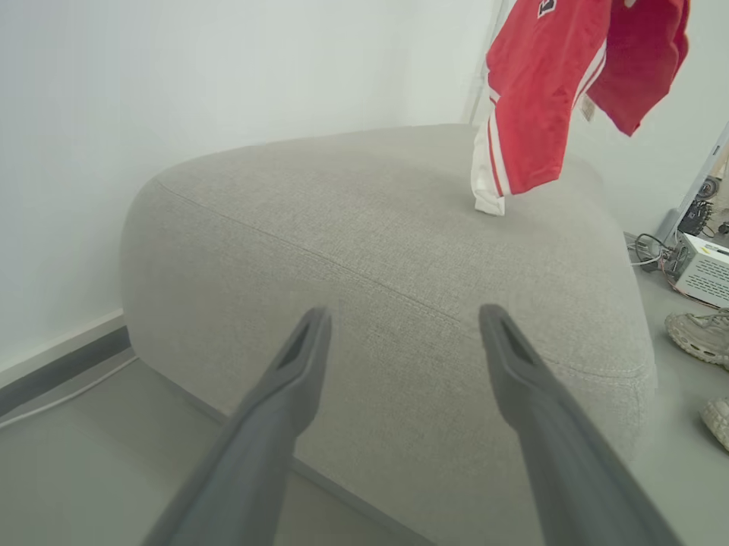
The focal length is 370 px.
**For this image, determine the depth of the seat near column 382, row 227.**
13.4 in

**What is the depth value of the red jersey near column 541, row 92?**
11.2 in

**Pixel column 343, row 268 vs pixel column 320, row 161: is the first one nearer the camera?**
yes

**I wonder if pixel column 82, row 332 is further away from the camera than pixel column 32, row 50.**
yes

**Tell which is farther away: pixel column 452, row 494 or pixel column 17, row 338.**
pixel column 17, row 338

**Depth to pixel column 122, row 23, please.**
17.9 in

